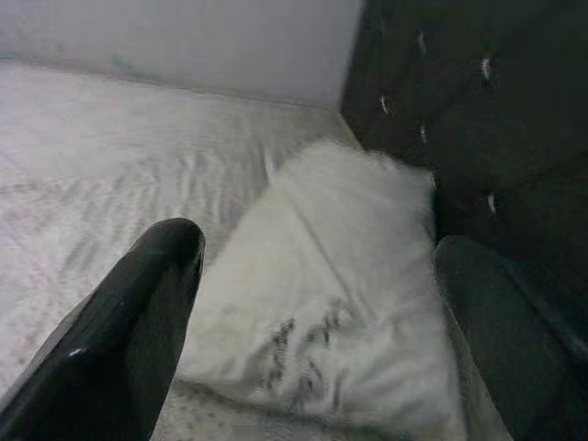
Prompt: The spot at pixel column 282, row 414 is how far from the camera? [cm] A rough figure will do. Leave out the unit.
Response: 44

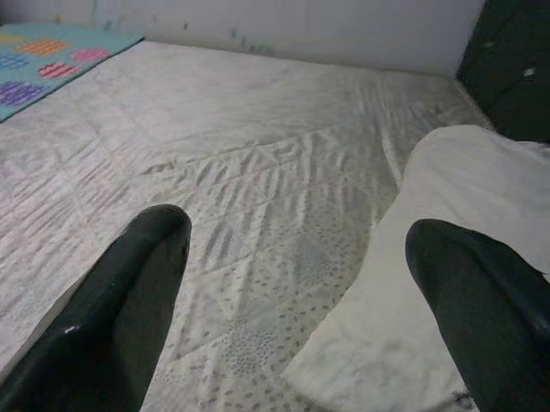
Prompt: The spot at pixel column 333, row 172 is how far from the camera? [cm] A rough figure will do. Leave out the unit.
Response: 76

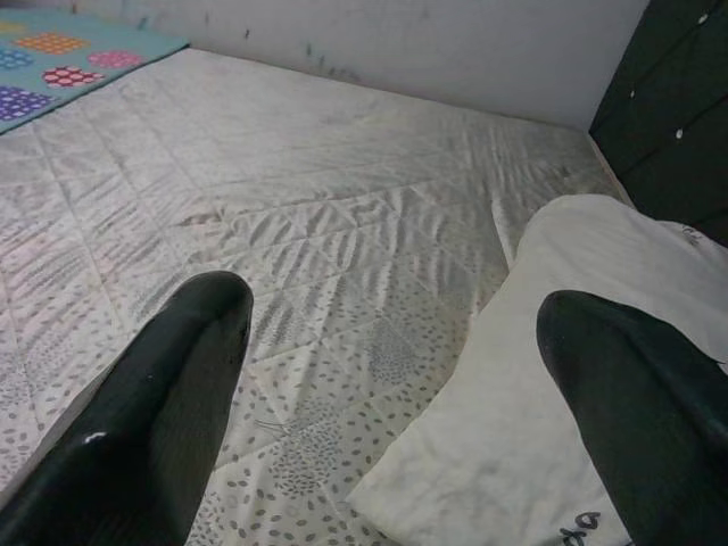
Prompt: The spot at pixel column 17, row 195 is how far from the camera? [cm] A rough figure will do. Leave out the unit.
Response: 70

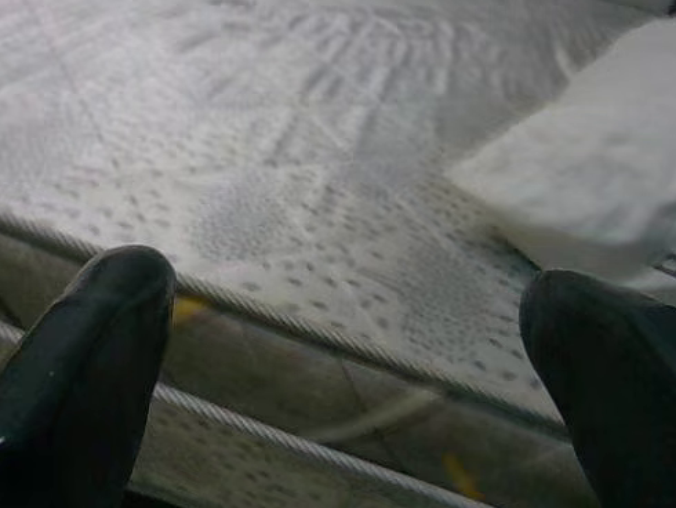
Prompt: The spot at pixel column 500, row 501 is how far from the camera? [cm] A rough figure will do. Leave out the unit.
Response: 33

